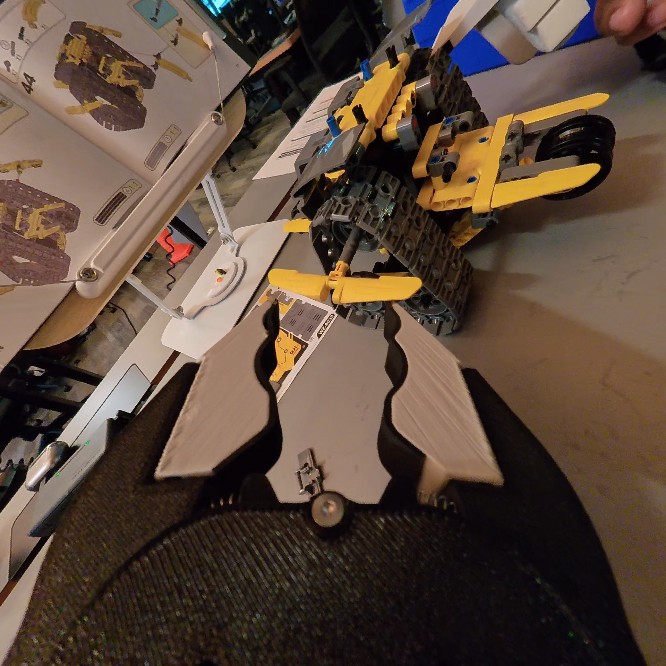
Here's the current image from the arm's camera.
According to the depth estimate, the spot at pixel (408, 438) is 0.069 m from the camera.
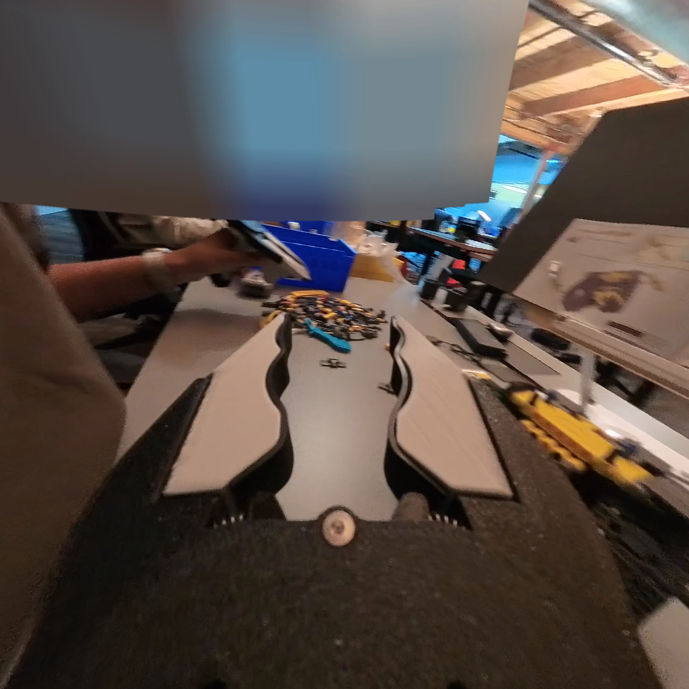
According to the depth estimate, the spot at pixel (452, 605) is 0.043 m from the camera.
